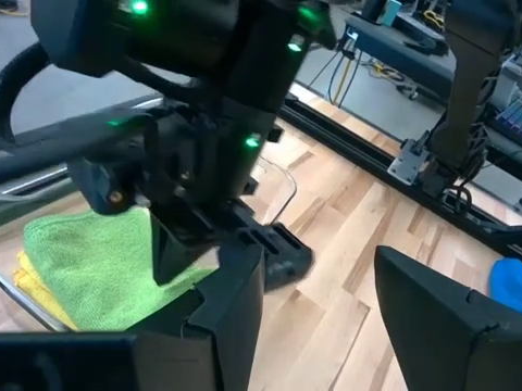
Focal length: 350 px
**Compute the lateral displacement of the green towel at 87,249 from the center of the fingertips. [millimeters] Roughly is fine.**
188 millimetres to the left

**lateral/vertical alignment correction for the yellow towel at 27,278
[millimeters] Roughly is fine.**
225 millimetres to the left and 105 millimetres down

**The yellow towel at 27,278 — how far ahead of the fingertips along the approach axis, in millimeters? Roughly is fine.**
roughly 150 millimetres

**Estimate how much forward motion is left before the fingertips draw even with the green towel at 87,249. [millimeters] Roughly is fine.**
roughly 179 millimetres

